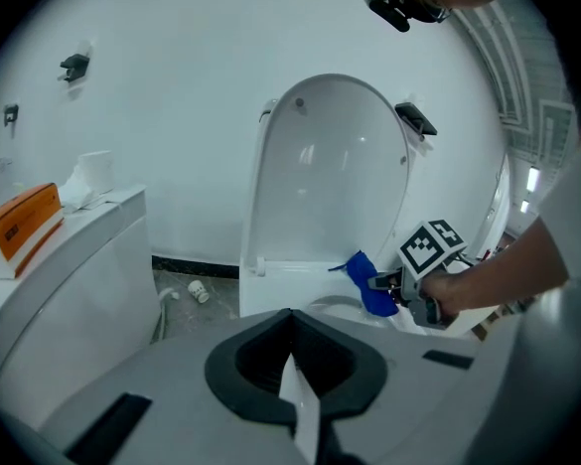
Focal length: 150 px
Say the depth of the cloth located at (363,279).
309 millimeters

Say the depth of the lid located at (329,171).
254 millimeters

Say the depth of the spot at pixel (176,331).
425 millimeters

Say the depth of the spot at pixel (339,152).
246 millimeters

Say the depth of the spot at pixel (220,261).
713 millimeters

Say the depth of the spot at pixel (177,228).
592 millimeters

